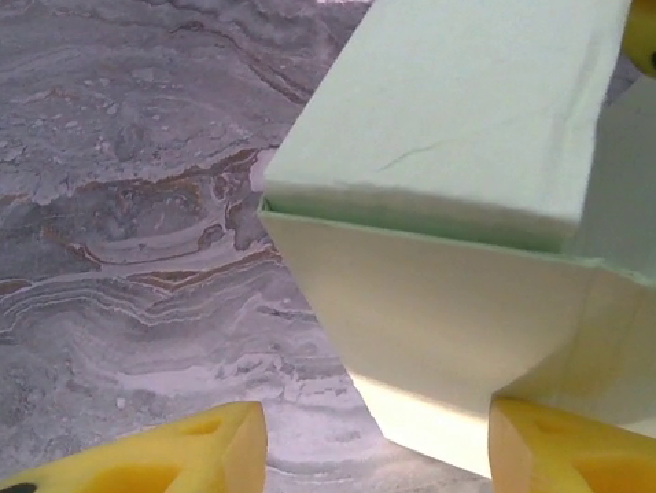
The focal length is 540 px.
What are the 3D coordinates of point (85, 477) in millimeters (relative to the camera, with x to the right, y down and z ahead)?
(-30, 29, 70)

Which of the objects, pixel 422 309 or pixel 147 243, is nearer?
pixel 422 309

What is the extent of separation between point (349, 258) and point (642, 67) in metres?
0.07

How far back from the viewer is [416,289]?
0.07 meters

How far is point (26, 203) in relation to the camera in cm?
19.1

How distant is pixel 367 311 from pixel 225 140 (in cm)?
13.8

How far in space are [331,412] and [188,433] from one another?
0.244 feet

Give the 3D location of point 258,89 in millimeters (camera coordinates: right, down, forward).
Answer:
(-27, -62, 215)

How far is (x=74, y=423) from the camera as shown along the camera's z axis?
0.498 feet

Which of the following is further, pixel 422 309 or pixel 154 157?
pixel 154 157

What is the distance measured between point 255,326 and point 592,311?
116 millimetres

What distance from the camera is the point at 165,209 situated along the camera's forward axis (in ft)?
0.61

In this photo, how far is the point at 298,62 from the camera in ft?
0.73

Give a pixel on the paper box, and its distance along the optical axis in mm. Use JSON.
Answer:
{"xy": [457, 309], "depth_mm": 70}

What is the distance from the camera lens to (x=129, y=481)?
7.5 centimetres

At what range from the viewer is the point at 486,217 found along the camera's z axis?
2.27 inches

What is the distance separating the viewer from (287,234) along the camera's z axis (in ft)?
0.23

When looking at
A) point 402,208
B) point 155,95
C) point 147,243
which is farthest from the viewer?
point 155,95
